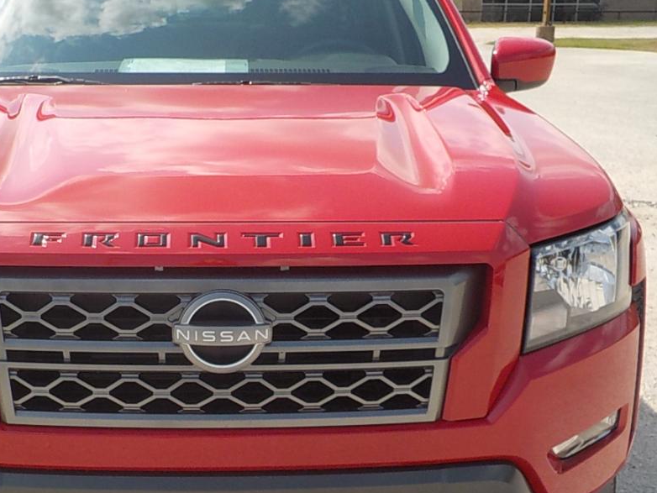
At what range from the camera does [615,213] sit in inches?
93.6

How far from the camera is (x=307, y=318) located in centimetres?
201

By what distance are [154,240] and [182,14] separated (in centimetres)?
164

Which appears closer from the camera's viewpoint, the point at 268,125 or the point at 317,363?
the point at 317,363

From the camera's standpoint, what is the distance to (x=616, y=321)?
228cm

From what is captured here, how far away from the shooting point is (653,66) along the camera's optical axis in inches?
840

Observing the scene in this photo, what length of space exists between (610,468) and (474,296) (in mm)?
550

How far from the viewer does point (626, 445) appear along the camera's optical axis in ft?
7.74

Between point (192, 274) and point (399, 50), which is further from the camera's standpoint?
point (399, 50)

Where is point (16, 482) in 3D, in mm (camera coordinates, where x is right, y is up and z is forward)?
(-580, -438, 1938)

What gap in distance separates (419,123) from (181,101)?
2.05 ft

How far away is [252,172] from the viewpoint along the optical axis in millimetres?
2194

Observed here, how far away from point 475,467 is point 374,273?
0.42 m

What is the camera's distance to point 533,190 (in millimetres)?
2245

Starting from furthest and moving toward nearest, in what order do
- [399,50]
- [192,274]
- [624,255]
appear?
[399,50] > [624,255] > [192,274]

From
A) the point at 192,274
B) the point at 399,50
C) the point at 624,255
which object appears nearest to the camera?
the point at 192,274

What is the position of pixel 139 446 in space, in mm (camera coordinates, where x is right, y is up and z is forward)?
(-354, -374, 1975)

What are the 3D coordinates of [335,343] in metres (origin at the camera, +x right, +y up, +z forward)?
(0.01, -0.18, 2.01)

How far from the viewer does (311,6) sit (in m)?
3.51

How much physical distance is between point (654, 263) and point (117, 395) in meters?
4.97

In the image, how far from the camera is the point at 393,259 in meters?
1.98

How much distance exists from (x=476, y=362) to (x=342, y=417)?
27cm
